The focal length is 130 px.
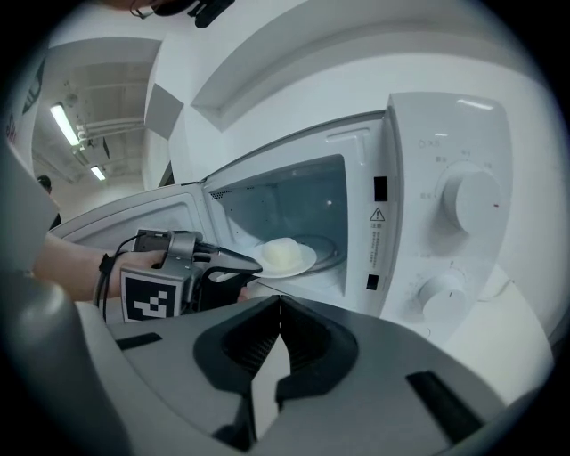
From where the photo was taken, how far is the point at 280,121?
16.28 inches

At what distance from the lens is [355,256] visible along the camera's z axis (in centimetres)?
13.3

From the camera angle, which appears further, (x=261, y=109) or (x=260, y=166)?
(x=261, y=109)

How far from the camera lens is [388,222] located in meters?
0.101

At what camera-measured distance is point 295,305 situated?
88 mm

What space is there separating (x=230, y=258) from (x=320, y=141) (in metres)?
0.176

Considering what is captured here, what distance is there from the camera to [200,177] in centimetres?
54.7

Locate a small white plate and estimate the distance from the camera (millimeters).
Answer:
[305, 259], 239 millimeters

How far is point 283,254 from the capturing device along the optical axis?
9.59 inches

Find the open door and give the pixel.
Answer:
(134, 218)

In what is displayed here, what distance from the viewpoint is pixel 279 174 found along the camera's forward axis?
0.174 meters

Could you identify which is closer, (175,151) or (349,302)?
(349,302)

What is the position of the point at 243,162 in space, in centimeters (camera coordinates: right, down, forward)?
(-6.0, -9.5, 18.1)

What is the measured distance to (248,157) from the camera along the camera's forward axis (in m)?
0.173

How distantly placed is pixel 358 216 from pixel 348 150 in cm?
6.2

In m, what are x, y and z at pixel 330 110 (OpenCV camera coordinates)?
(0.138, -0.348, 0.314)

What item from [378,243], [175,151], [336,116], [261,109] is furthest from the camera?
[175,151]

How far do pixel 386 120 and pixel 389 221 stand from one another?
83 millimetres

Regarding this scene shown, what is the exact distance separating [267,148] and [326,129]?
0.074m
